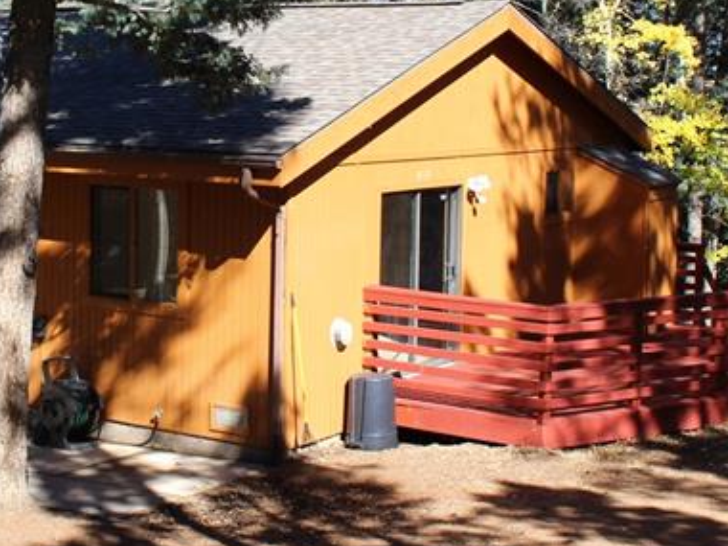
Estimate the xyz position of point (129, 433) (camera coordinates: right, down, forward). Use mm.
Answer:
(-2312, 1575, 13889)

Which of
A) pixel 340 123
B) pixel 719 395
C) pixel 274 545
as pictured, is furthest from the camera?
pixel 719 395

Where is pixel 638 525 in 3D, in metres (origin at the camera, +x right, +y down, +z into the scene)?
(2.08, 1.92, 11.25)

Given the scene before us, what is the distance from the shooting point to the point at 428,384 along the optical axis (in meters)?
14.0

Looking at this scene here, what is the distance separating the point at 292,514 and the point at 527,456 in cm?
294

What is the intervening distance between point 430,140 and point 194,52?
4.46 metres

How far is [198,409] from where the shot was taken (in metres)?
13.4

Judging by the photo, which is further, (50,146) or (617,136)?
(617,136)

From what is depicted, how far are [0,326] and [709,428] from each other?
7833 millimetres

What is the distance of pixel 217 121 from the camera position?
43.5 feet

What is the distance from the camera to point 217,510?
11.4 metres

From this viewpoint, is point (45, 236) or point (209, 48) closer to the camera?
point (209, 48)

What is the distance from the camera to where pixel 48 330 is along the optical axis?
14.3m

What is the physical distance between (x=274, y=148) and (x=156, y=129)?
1.72m

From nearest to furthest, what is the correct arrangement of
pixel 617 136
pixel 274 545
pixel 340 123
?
pixel 274 545 → pixel 340 123 → pixel 617 136

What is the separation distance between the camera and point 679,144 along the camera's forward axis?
81.8 ft

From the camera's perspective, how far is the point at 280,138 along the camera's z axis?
489 inches

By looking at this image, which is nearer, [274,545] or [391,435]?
[274,545]

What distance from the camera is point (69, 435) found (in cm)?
1360

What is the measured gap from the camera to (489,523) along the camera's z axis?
11202 mm

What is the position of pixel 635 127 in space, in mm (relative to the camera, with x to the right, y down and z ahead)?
(3420, -1865, 18187)

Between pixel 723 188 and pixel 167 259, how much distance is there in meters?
14.0

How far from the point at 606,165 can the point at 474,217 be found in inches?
103
